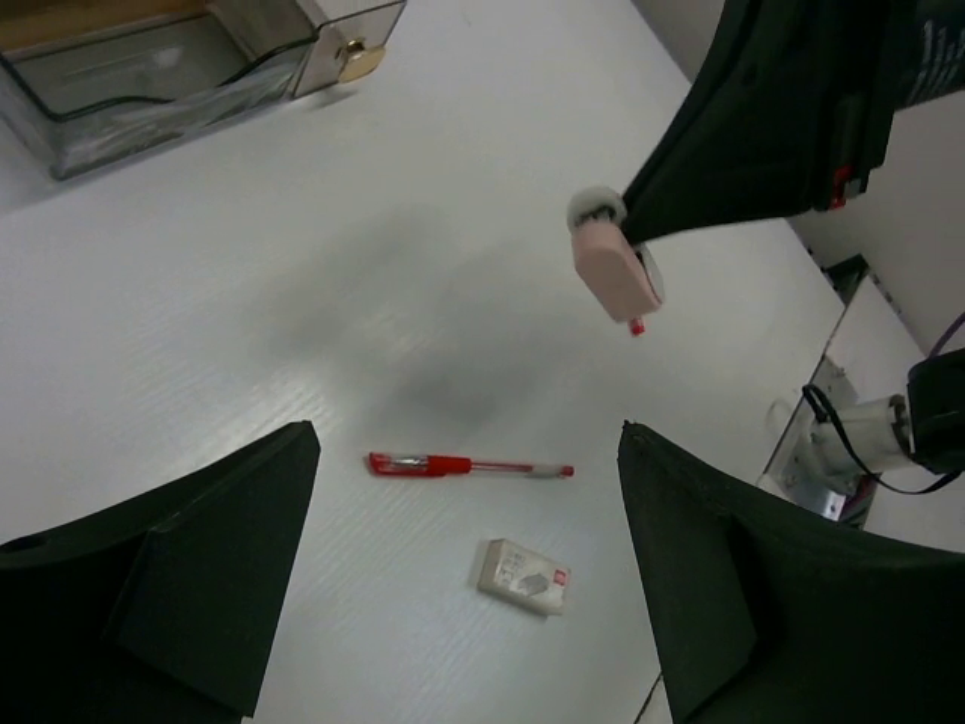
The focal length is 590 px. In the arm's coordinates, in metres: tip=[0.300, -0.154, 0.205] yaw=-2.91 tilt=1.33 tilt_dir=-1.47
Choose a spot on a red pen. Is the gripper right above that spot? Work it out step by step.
Red pen: at (394, 466)
Going straight down, the gripper lands at: (296, 539)
Error right in the image ≈ 0.051 m
Error up in the image ≈ 0.045 m
Image right, in the arm's axes = (cos(yaw), sin(yaw)) = (cos(-2.91), sin(-2.91)) = (-0.973, -0.230)
Image up, in the arm's axes = (-sin(yaw), cos(yaw)) = (0.230, -0.973)
Move = error right × image right + error up × image up = 0.051 × (-0.973, -0.230) + 0.045 × (0.230, -0.973) = (-0.039, -0.056) m
Target = tip + move = (0.300, -0.154) + (-0.039, -0.056) = (0.261, -0.210) m
Distance to move = √((-0.039)² + (-0.056)²) = 0.068 m
Lined up (within 0.02 m)? 0.068 ≥ 0.02, so no
